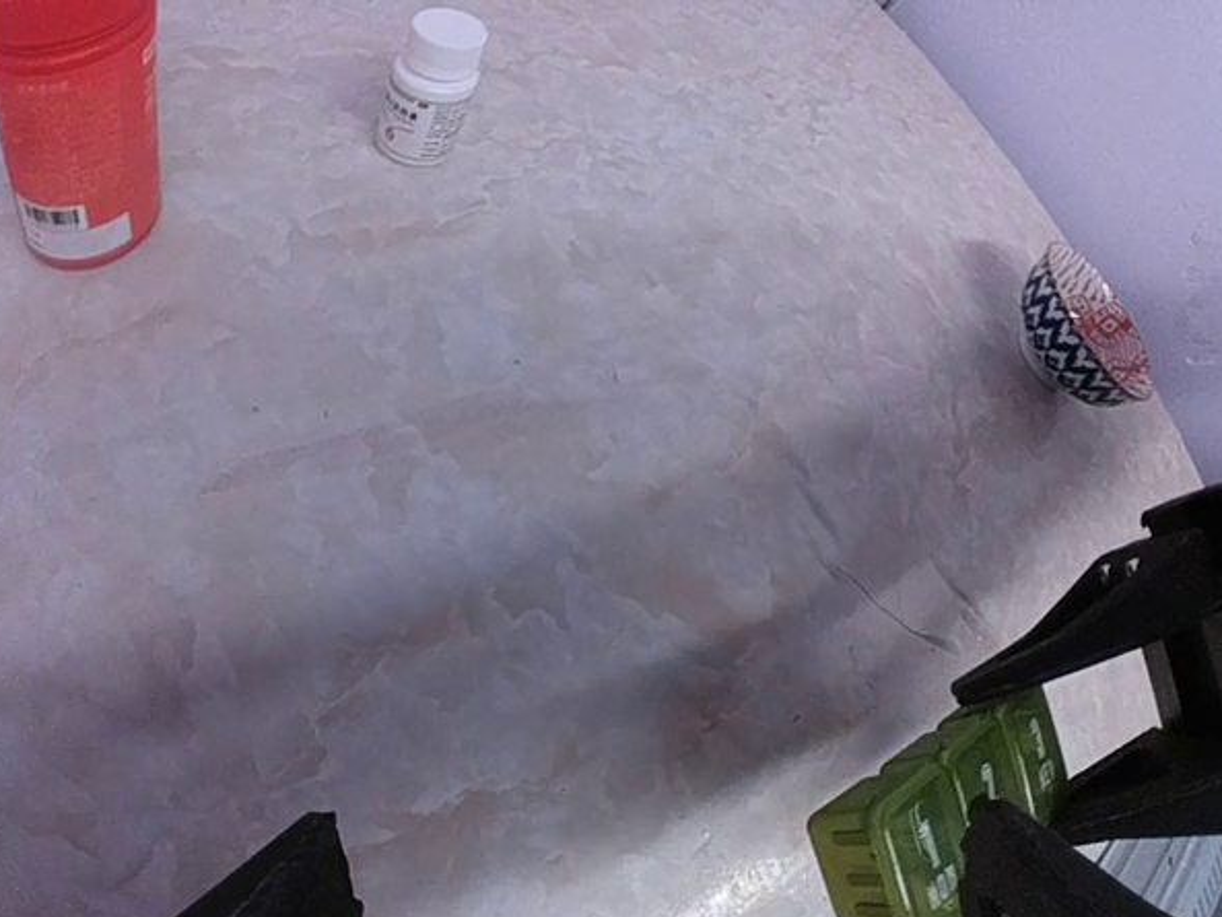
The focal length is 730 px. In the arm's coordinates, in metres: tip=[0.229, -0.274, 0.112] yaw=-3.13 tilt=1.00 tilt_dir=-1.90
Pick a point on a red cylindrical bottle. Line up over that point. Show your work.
Red cylindrical bottle: at (89, 122)
Spot straight below the gripper: (477, 842)
Offset right in the picture ~ -0.145 m
Offset up in the picture ~ 0.157 m
Picture right, in the arm's axes = (cos(yaw), sin(yaw)) = (cos(-3.13), sin(-3.13)) = (-1.000, -0.012)
Picture up, in the arm's axes = (-sin(yaw), cos(yaw)) = (0.012, -1.000)
Move = offset right * picture right + offset up * picture up = -0.145 * (-1.000, -0.012) + 0.157 * (0.012, -1.000) = (0.147, -0.155) m
Target = tip + move = (0.229, -0.274) + (0.147, -0.155) = (0.376, -0.429) m
Distance to move = sqrt(0.147**2 + (-0.155)**2) = 0.214 m
Lined up before the move (within 0.02 m)? 0.214 >= 0.02, so no
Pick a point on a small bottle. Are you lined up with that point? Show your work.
Small bottle: at (435, 71)
Spot straight below the gripper: (477, 842)
Offset right in the picture ~ -0.053 m
Offset up in the picture ~ 0.238 m
Picture right, in the arm's axes = (cos(yaw), sin(yaw)) = (cos(-3.13), sin(-3.13)) = (-1.000, -0.012)
Picture up, in the arm's axes = (-sin(yaw), cos(yaw)) = (0.012, -1.000)
Move = offset right * picture right + offset up * picture up = -0.053 * (-1.000, -0.012) + 0.238 * (0.012, -1.000) = (0.056, -0.237) m
Target = tip + move = (0.229, -0.274) + (0.056, -0.237) = (0.285, -0.511) m
Distance to move = sqrt(0.056**2 + (-0.237)**2) = 0.244 m
Lined up (within 0.02 m)? 0.244 >= 0.02, so no
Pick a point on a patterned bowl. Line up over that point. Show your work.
Patterned bowl: at (1082, 345)
Spot straight below the gripper: (477, 842)
Offset right in the picture ~ 0.306 m
Offset up in the picture ~ 0.236 m
Picture right, in the arm's axes = (cos(yaw), sin(yaw)) = (cos(-3.13), sin(-3.13)) = (-1.000, -0.012)
Picture up, in the arm's axes = (-sin(yaw), cos(yaw)) = (0.012, -1.000)
Move = offset right * picture right + offset up * picture up = 0.306 * (-1.000, -0.012) + 0.236 * (0.012, -1.000) = (-0.303, -0.240) m
Target = tip + move = (0.229, -0.274) + (-0.303, -0.240) = (-0.074, -0.514) m
Distance to move = sqrt((-0.303)**2 + (-0.240)**2) = 0.387 m
Lined up before the move (within 0.02 m)? 0.387 >= 0.02, so no
